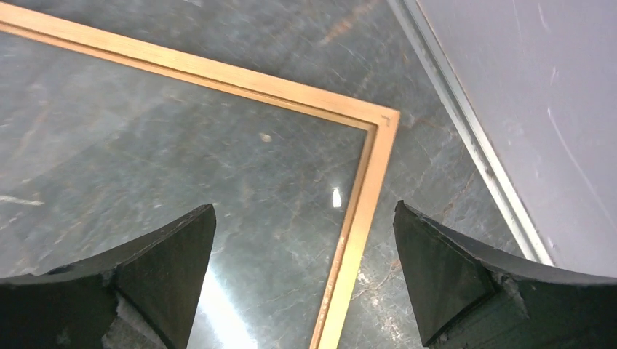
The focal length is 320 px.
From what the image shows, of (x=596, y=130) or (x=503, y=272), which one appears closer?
(x=503, y=272)

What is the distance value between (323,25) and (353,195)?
14.8 centimetres

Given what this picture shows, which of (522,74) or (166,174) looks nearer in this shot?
(522,74)

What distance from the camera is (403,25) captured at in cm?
27.1

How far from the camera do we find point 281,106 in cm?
26.7

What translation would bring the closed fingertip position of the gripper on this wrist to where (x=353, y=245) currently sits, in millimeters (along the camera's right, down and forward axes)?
(39, 40, 107)

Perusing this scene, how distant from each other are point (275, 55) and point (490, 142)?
0.201m

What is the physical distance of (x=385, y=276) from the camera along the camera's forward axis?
27.0 cm

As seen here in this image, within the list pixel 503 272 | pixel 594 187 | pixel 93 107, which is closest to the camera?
pixel 503 272

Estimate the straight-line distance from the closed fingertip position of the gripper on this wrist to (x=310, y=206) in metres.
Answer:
0.121

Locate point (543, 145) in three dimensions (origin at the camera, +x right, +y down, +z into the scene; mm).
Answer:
(175, -22, 230)

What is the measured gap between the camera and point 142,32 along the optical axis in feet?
0.879

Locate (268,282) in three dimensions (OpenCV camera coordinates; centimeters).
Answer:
(-3.3, 9.2, 26.9)

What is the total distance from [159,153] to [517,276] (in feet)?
0.879

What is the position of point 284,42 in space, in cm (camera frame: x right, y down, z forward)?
(-2.0, -11.5, 27.0)

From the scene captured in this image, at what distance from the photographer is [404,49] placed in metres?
0.271

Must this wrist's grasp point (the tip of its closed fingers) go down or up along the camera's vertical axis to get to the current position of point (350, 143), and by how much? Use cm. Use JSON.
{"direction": "up", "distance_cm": 4.4}

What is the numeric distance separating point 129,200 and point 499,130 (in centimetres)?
31.9

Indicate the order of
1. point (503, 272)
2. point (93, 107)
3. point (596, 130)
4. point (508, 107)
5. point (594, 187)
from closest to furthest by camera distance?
point (503, 272) → point (596, 130) → point (594, 187) → point (508, 107) → point (93, 107)

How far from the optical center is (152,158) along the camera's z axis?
0.268 meters

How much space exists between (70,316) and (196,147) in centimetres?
22.2

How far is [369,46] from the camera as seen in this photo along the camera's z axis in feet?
0.888

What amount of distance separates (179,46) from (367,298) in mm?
270

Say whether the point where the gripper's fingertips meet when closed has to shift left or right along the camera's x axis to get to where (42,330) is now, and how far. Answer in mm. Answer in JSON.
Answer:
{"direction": "left", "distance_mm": 46}

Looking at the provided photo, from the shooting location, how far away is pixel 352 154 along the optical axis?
270 mm

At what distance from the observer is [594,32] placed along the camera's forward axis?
0.164m

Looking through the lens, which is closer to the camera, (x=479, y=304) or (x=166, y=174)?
(x=479, y=304)
